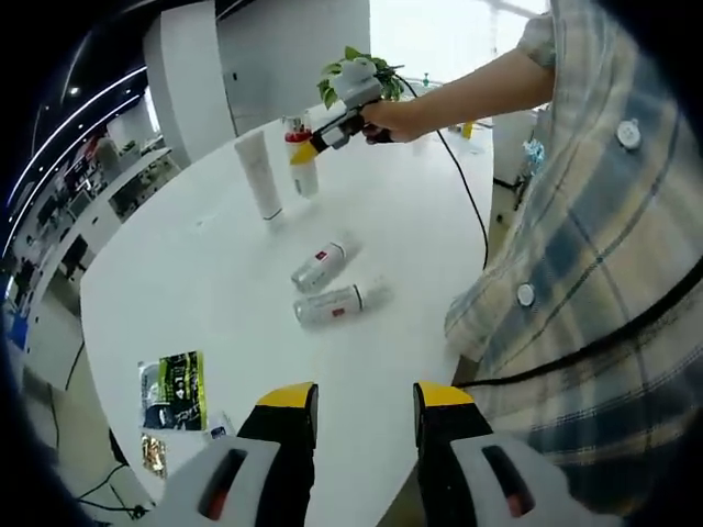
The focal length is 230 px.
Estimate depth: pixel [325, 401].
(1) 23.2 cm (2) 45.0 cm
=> (1) 23.2 cm
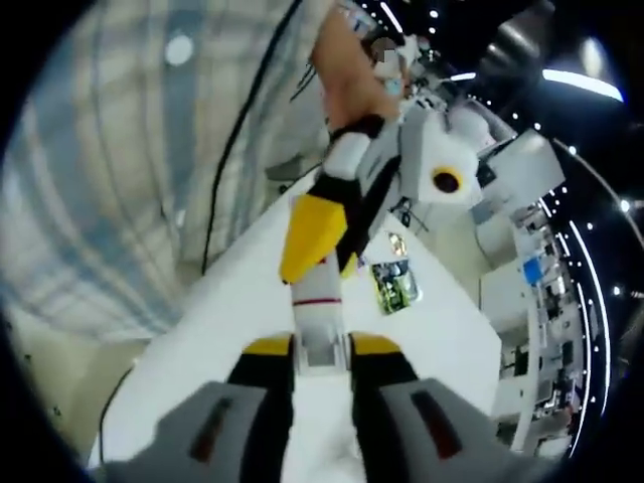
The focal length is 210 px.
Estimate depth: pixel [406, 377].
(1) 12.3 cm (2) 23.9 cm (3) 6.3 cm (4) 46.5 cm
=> (3) 6.3 cm
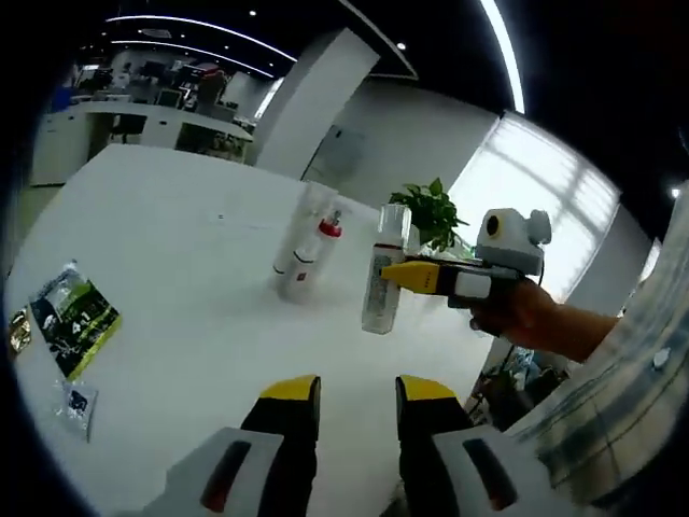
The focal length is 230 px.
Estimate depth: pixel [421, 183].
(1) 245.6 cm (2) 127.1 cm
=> (1) 245.6 cm
